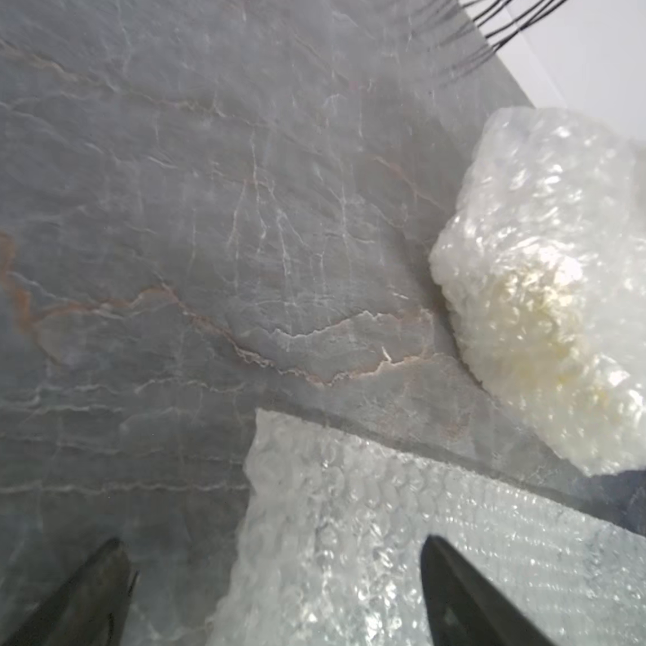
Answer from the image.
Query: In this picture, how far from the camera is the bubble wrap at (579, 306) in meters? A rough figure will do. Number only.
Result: 0.13
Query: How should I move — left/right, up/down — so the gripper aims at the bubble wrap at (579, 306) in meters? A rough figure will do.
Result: 0.11 right / 0.04 up
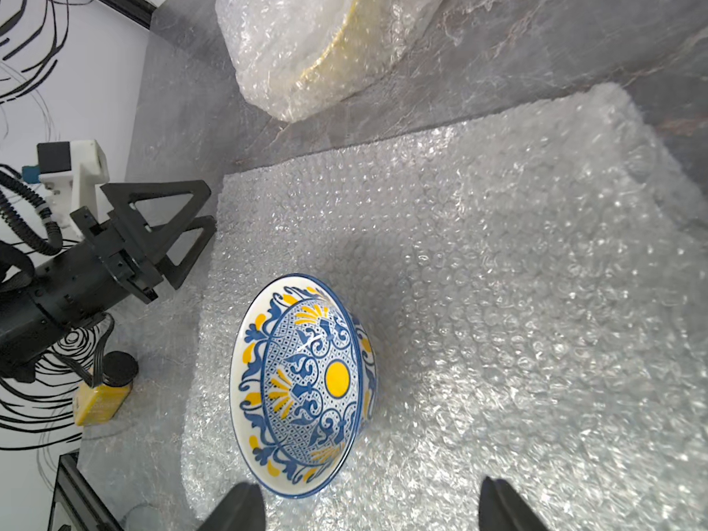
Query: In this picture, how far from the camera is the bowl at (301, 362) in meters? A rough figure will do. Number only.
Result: 0.28
